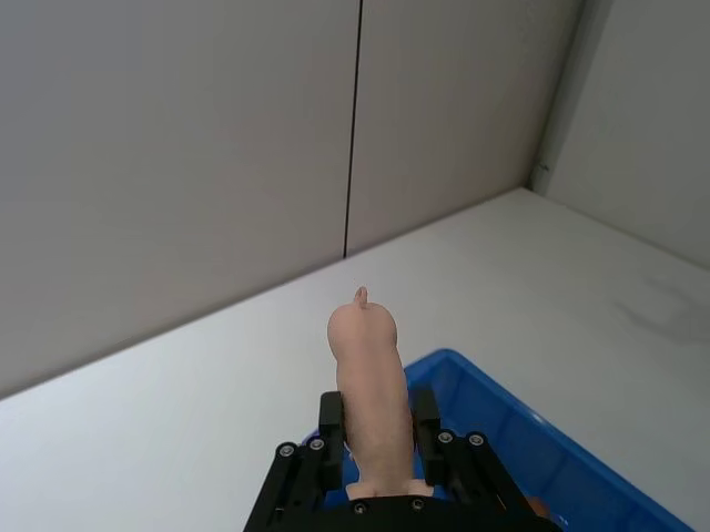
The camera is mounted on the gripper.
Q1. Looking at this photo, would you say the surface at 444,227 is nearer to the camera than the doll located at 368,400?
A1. No.

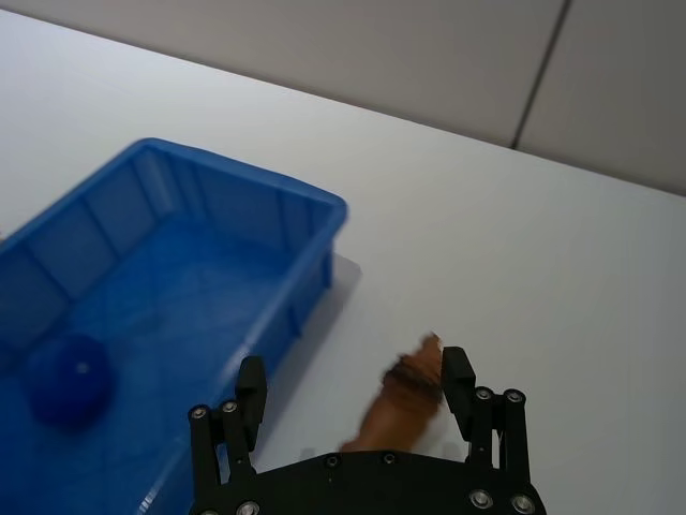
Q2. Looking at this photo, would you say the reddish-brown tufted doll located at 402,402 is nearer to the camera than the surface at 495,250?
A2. Yes.

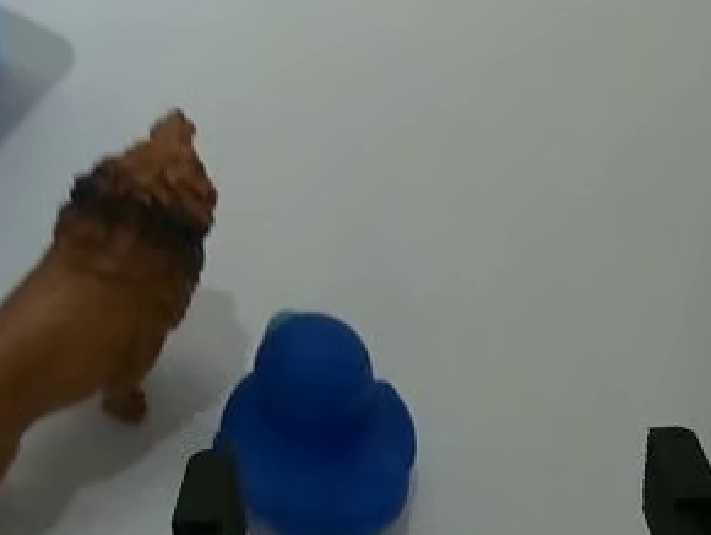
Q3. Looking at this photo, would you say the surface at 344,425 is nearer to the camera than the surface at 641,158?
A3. Yes.

